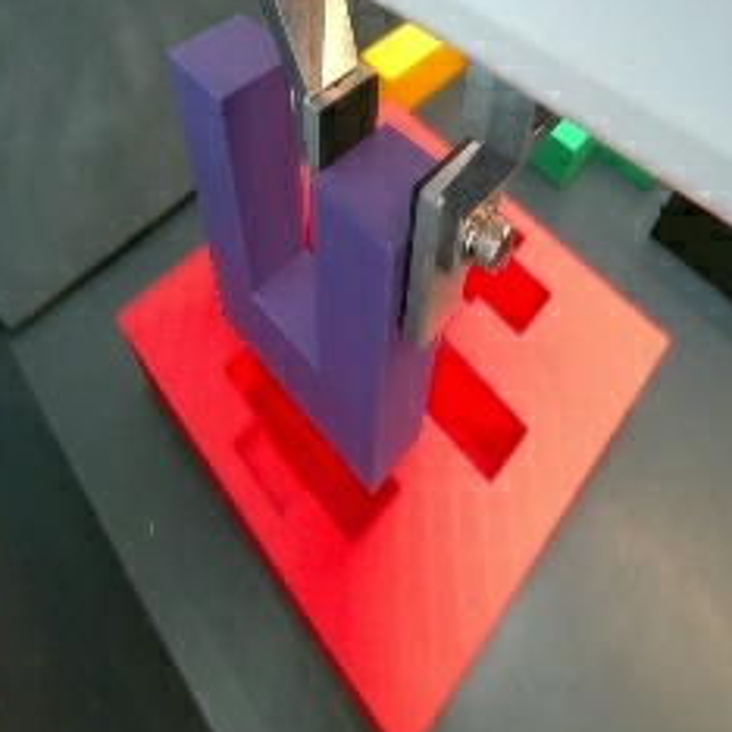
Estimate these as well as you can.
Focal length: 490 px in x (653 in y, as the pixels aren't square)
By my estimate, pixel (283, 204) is 195 mm from the camera.
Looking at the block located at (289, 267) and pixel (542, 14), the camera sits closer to pixel (542, 14).
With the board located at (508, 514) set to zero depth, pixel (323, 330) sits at -74 mm.
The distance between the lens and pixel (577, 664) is 264 mm.
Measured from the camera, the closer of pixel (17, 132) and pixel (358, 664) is pixel (358, 664).
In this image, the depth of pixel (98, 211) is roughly 352 mm.
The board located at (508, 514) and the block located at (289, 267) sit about 138 mm from each other.
